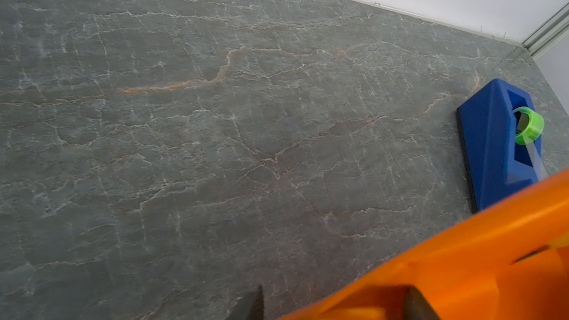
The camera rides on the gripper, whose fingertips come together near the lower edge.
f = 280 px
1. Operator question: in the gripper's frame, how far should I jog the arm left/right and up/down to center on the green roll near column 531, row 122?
right 0.229 m, down 0.024 m
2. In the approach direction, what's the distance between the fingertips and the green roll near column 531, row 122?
0.223 m
